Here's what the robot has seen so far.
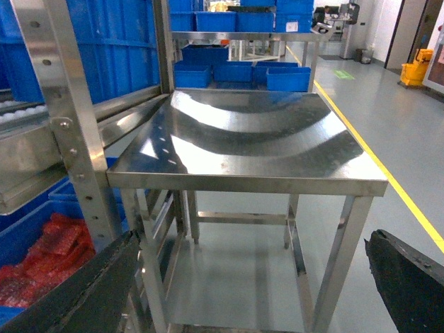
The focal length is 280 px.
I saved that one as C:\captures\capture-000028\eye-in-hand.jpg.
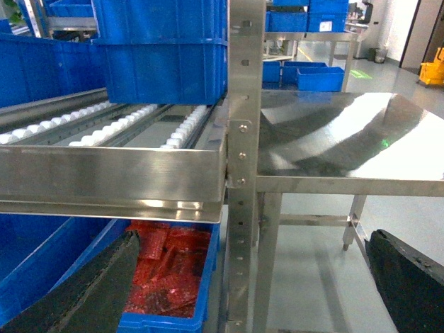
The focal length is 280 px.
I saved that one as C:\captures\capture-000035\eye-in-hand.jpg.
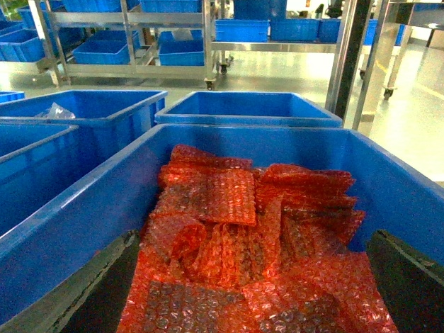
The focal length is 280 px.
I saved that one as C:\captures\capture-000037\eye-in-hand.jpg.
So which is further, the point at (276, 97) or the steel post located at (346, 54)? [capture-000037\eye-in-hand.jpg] the point at (276, 97)
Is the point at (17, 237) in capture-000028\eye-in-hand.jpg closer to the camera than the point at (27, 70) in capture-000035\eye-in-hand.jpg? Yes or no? no
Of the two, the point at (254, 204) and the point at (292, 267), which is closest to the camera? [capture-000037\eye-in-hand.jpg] the point at (292, 267)
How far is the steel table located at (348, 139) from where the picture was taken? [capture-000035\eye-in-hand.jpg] 69.3 cm
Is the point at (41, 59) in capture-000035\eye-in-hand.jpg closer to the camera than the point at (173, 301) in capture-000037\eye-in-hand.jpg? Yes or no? no
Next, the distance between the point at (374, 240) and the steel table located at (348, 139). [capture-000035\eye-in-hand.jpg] 65.8 cm
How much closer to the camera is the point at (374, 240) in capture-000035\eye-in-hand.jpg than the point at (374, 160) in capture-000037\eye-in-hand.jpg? 28.6 cm
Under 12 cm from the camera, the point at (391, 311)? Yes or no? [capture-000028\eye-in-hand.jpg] yes
